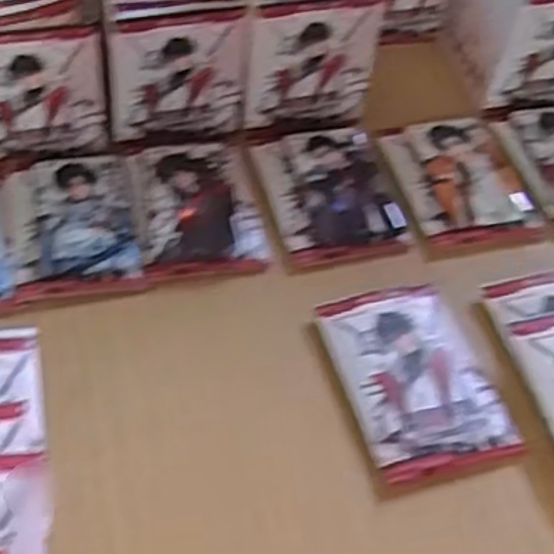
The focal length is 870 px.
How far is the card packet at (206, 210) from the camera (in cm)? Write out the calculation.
Edge pixels: (185, 143), (210, 275)
Actual span ≈ 8.0 cm
Apparent span = √((210 - 185)² + (275 - 143)²) = 134 px
Depth = focal length · actual span / apparent span = 870 · 8.0 / 134 = 51.9 cm
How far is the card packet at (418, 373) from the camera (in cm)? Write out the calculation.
Edge pixels: (380, 290), (456, 468)
Actual span ≈ 10.0 cm
Apparent span = √((456 - 380)² + (468 - 290)²) = 194 px
Depth = focal length · actual span / apparent span = 870 · 10.0 / 194 = 44.8 cm
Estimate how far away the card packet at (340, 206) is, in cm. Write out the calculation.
Edge pixels: (308, 131), (355, 259)
Actual span ≈ 8.4 cm
Apparent span = √((355 - 308)² + (259 - 131)²) = 136 px
Depth = focal length · actual span / apparent span = 870 · 8.4 / 136 = 53.7 cm
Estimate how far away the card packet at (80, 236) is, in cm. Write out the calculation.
Edge pixels: (62, 158), (81, 295)
Actual span ≈ 8.1 cm
Apparent span = √((81 - 62)² + (295 - 158)²) = 138 px
Depth = focal length · actual span / apparent span = 870 · 8.1 / 138 = 51.1 cm
